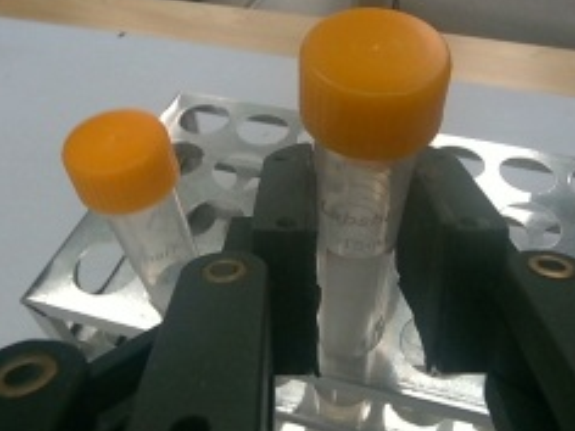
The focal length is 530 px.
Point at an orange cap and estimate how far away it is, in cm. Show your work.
Pixel: (373, 62)
Edge pixels: (375, 8), (375, 159)
Apparent span = 159 - 8 = 151 px
Real span ≈ 1.9 cm
Depth = focal length * real span / apparent span = 530 * 1.9 / 151 = 6.7 cm
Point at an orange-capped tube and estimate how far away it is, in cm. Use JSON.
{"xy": [115, 152], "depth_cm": 10.1}
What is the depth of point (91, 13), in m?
0.456
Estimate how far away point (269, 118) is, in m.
0.197
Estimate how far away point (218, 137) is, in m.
0.188
